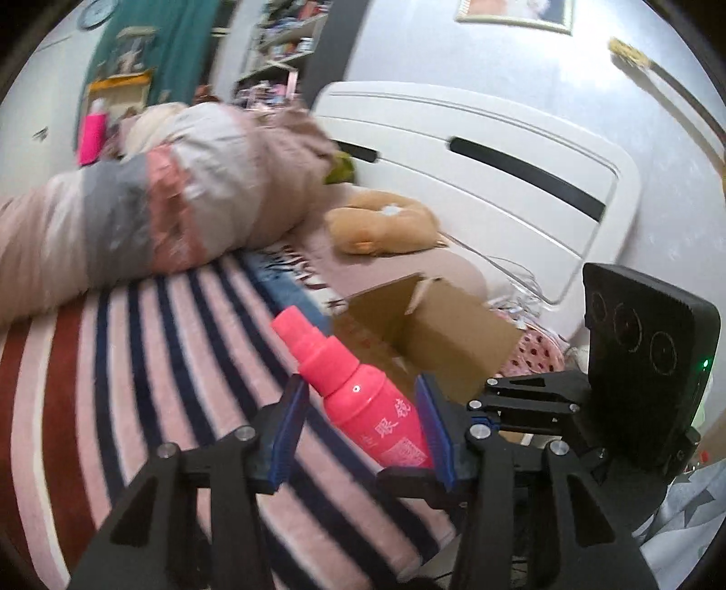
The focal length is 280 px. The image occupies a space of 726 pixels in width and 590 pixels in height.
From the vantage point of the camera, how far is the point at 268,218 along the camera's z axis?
23.49 inches

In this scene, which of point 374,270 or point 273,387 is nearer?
point 273,387

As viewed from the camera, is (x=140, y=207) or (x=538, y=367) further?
(x=538, y=367)

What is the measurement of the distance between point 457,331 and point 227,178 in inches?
18.98

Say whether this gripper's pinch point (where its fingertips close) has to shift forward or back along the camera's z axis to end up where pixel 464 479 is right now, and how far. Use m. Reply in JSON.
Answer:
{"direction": "back", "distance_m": 0.067}

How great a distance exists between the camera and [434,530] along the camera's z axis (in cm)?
23.7

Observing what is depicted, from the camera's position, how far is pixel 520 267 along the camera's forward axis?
67.7 cm

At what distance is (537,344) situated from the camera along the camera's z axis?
0.577 m

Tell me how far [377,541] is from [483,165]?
0.897 m

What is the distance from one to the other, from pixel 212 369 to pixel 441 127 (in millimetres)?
940

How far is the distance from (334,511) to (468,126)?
98.7cm

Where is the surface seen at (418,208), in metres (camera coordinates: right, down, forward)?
(0.155, -0.274, 0.732)

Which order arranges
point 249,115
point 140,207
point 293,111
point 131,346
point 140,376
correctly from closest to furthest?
point 140,376, point 131,346, point 140,207, point 249,115, point 293,111

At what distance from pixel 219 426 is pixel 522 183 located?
2.837 ft

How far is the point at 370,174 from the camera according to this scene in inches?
39.78

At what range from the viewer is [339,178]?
87.6 centimetres

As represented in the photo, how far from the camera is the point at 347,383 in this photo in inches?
4.26

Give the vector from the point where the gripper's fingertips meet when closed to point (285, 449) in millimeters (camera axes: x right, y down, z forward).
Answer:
(-26, 14, -47)

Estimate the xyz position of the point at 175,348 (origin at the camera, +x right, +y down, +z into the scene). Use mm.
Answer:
(-288, 64, 356)

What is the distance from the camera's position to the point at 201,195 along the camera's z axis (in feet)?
1.409

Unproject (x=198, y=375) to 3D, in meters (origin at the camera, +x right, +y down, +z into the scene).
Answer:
(-0.230, 0.095, 0.335)

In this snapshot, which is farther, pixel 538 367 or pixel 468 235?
pixel 468 235

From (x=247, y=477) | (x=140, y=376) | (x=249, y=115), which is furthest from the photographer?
(x=249, y=115)

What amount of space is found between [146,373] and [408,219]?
2.072ft

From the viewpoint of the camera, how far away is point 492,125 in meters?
0.646

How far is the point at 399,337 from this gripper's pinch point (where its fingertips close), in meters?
0.285

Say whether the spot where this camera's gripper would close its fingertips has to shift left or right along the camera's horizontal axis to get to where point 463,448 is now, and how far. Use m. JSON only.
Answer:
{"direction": "right", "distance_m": 0.031}
